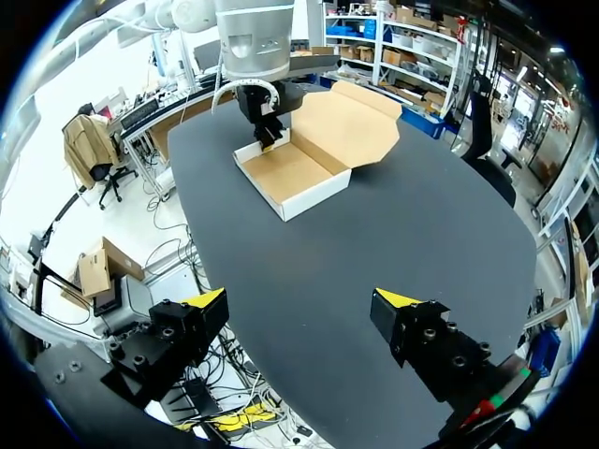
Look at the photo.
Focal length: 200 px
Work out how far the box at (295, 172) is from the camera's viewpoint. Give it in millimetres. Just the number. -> 380
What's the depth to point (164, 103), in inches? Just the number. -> 39.4
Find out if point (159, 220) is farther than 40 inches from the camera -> yep
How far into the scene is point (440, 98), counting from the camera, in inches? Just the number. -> 64.8
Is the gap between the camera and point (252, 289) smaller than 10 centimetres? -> nope
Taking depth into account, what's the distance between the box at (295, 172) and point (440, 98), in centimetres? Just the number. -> 265.2
